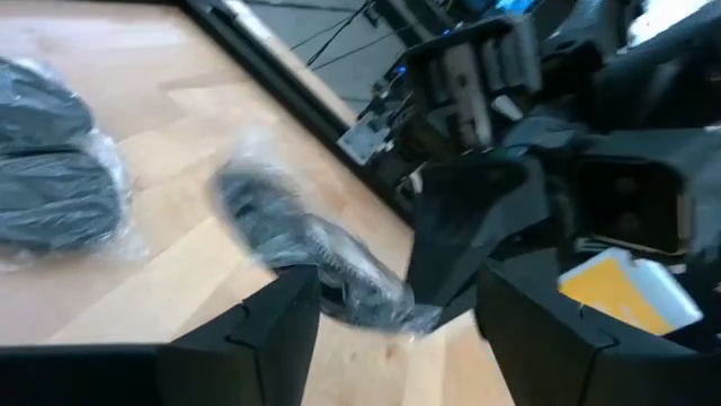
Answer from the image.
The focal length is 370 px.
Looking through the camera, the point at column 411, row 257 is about 15.3 cm away.
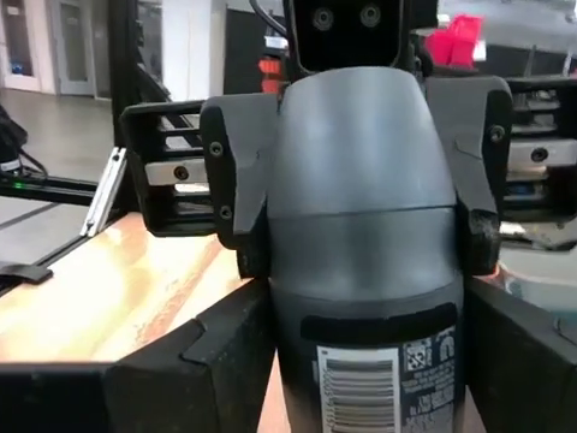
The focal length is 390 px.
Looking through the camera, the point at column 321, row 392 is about 7.8 cm away.
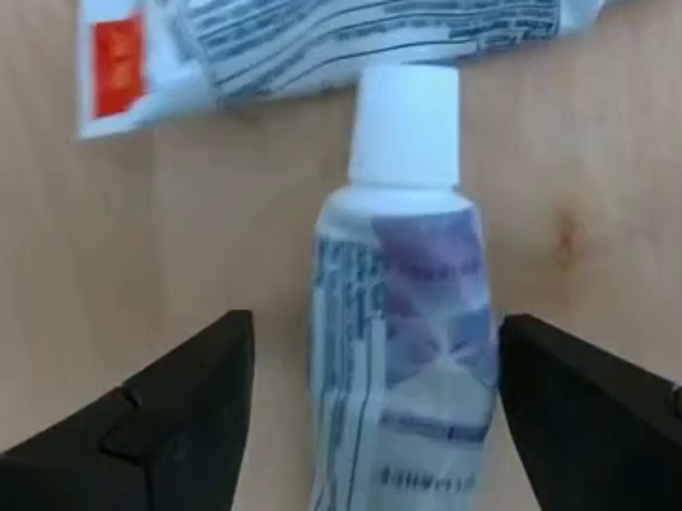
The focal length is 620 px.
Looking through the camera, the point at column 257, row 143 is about 10.9 cm away.
